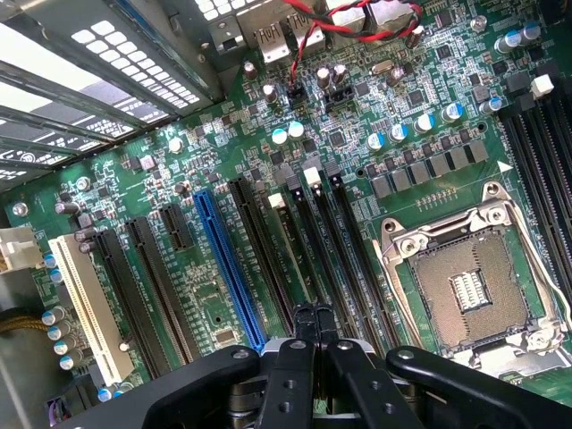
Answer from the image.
Camera-to-capacitors range? Answer in a sentence.
It's 7 in away.

How much is the width of the empty CPU socket? Tell me briefly.
Something like 2 in.

The capacitors @ (296, 130) and the empty CPU socket @ (459, 291): distance? Answer in a sentence.
They're about 5 in apart.

the depth at the white latch? Tell me briefly.
Looks like 7 in.

Tell me how far into the scene the empty CPU socket sits, measured from the camera. Tell me briefly.
Looks like 7 in.

